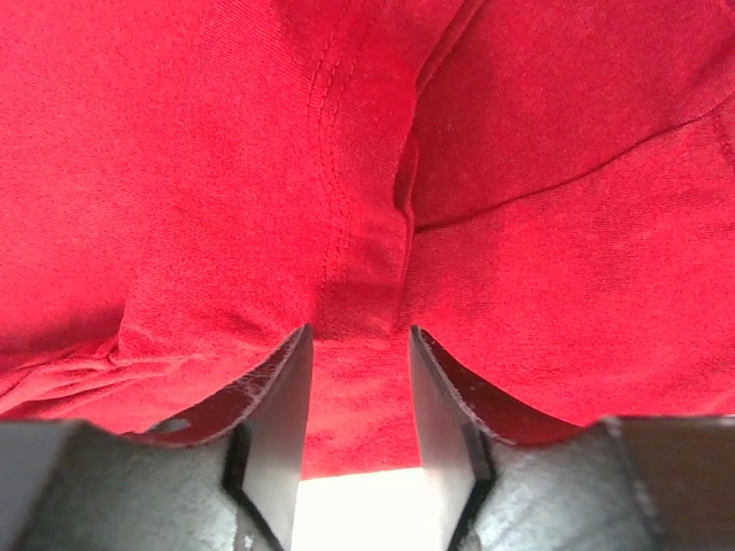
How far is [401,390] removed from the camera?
18.0 centimetres

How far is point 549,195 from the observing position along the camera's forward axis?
0.432 ft

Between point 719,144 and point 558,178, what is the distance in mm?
41

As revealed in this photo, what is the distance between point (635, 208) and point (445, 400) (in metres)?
0.089

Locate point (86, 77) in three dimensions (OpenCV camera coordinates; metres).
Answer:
(-0.088, -0.063, 0.141)

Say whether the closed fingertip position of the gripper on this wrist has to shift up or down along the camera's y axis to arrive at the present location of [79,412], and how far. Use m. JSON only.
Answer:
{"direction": "down", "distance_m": 0.046}

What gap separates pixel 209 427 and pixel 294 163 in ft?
0.281

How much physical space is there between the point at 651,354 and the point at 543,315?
0.133 ft

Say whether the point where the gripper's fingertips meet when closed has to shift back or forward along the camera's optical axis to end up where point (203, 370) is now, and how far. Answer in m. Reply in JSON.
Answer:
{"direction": "forward", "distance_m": 0.038}

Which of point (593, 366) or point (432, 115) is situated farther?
point (593, 366)

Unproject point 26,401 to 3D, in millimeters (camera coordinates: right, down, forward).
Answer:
(-151, 55, 198)

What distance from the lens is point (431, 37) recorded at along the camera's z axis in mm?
117

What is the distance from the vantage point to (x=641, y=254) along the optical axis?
13.6 centimetres

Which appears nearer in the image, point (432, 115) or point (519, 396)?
point (432, 115)

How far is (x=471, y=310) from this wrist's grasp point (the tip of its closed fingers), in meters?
0.040

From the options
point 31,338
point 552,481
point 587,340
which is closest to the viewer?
point 552,481

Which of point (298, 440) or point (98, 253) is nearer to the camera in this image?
point (298, 440)

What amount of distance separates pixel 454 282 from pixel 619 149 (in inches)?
2.42

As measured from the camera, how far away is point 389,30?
11.5 cm

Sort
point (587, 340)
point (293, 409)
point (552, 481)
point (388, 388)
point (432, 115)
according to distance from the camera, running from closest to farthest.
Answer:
point (552, 481) < point (293, 409) < point (432, 115) < point (587, 340) < point (388, 388)

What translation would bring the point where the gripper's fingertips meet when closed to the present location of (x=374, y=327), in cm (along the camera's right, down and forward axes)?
(0.5, -0.3, 0.7)

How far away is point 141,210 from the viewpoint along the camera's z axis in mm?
161

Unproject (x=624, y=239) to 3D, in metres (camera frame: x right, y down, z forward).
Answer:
(0.078, -0.011, 0.135)

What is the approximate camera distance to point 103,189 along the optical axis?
15.9cm

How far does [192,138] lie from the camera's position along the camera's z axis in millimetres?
135

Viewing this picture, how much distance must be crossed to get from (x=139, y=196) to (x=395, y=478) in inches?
6.39

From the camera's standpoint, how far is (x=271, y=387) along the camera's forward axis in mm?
93
